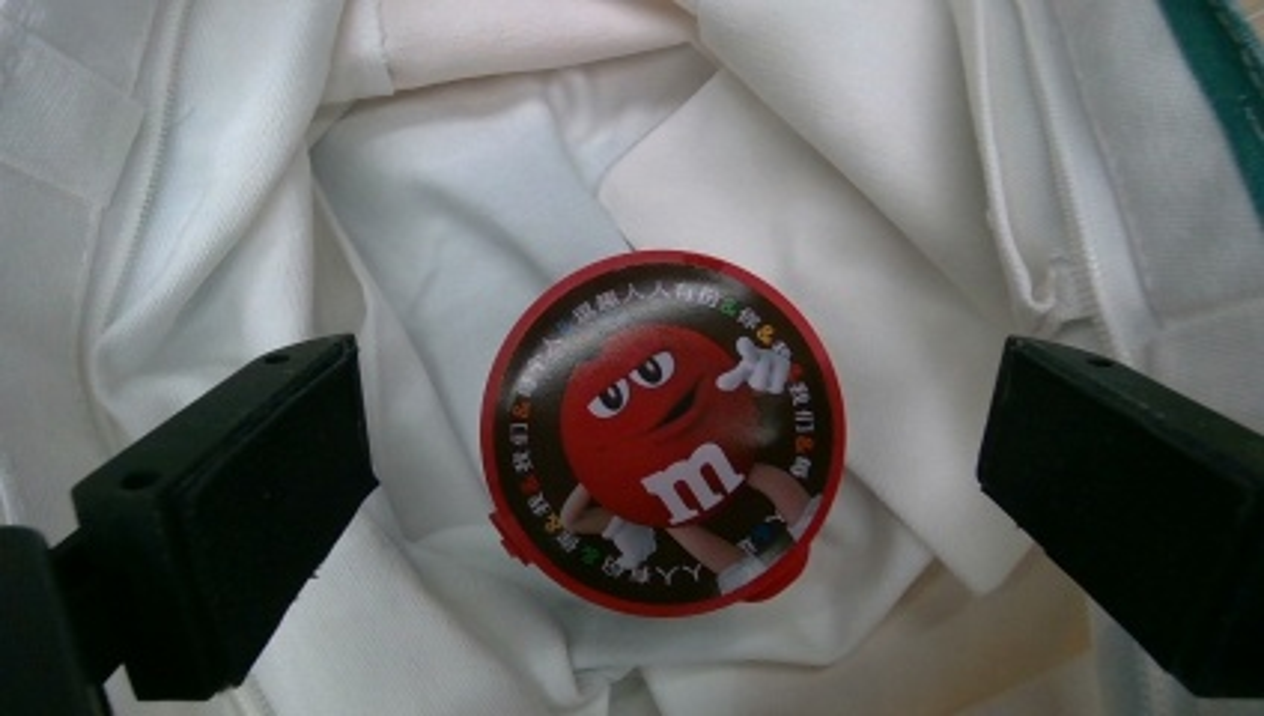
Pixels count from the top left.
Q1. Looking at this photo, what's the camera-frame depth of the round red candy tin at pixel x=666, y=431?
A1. approx. 11 centimeters

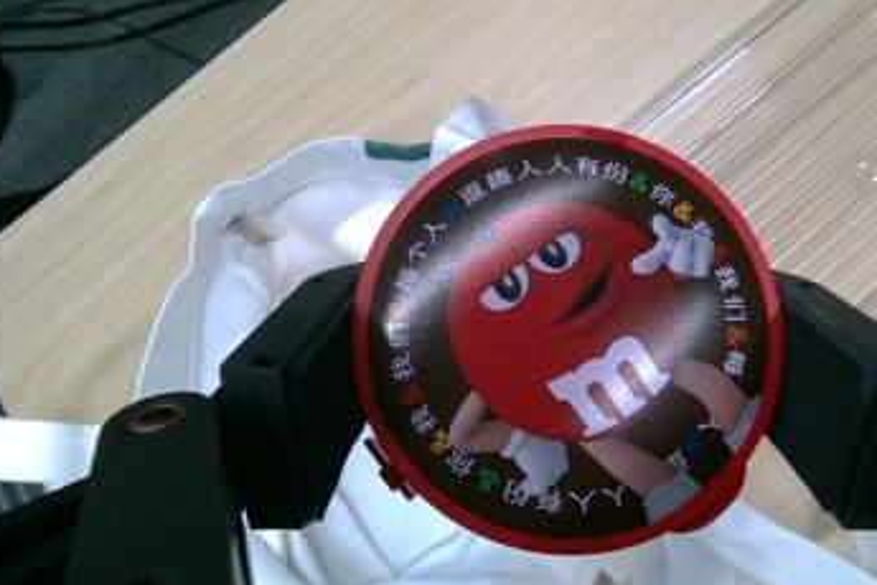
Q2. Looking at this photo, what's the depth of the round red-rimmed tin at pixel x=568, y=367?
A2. approx. 9 centimeters

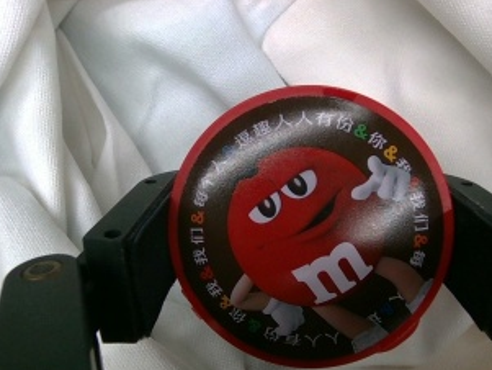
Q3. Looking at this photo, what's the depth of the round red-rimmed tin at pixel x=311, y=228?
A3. approx. 7 centimeters

